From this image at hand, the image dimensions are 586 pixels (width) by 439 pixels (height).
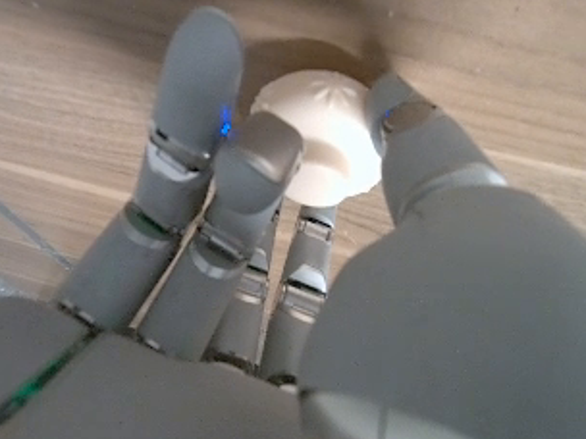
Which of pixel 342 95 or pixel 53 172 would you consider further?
pixel 53 172

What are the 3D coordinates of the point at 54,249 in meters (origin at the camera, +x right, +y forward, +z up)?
(-0.243, 0.421, -0.029)

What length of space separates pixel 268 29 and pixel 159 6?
3.7 cm

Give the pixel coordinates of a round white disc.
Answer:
[315,128]

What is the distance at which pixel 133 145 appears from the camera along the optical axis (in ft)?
0.72

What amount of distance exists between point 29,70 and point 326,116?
0.14 m

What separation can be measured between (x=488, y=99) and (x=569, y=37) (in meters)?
0.03

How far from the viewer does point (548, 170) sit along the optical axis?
0.16 meters

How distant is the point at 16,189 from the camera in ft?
1.02

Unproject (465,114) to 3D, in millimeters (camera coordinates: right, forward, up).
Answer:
(57, 151, 32)

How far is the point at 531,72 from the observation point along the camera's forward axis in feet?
0.43

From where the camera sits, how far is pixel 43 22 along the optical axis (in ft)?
0.53

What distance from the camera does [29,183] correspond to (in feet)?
0.97

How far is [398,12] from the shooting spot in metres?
0.13

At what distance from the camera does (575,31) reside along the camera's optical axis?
0.12 meters

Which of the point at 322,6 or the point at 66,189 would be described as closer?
the point at 322,6

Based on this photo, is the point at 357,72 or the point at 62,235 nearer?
the point at 357,72
